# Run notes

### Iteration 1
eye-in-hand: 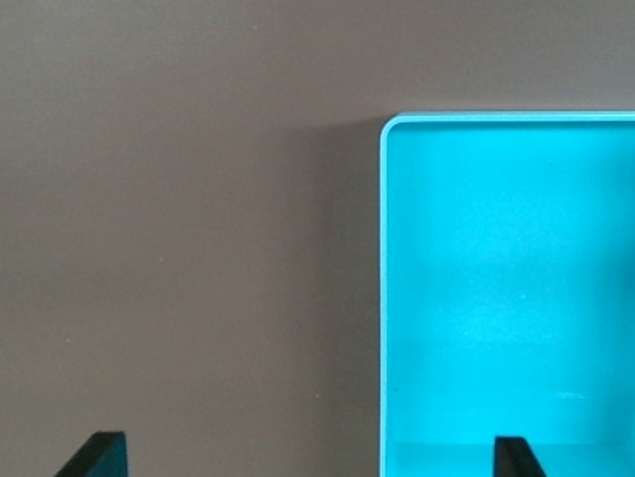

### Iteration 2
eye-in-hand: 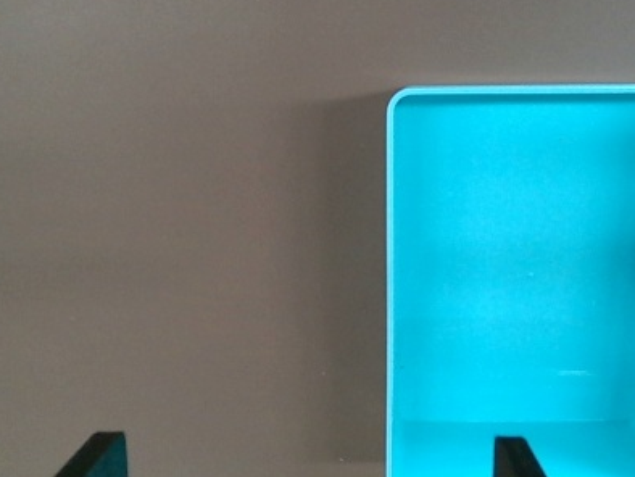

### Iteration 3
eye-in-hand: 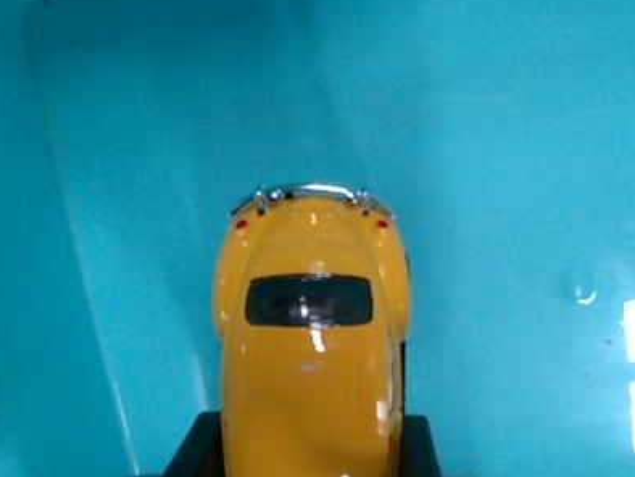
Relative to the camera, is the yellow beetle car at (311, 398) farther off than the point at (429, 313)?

No

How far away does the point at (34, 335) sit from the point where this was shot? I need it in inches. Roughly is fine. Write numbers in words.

Seven inches

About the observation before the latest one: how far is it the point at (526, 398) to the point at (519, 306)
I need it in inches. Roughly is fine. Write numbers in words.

Four inches

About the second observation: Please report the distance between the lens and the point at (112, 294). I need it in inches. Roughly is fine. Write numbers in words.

Twenty-two inches

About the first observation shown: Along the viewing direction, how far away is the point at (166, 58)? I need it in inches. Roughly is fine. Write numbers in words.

Nineteen inches

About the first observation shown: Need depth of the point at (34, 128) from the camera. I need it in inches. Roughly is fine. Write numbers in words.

Twenty inches

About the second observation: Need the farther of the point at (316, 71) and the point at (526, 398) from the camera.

The point at (526, 398)

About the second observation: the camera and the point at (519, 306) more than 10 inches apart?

Yes

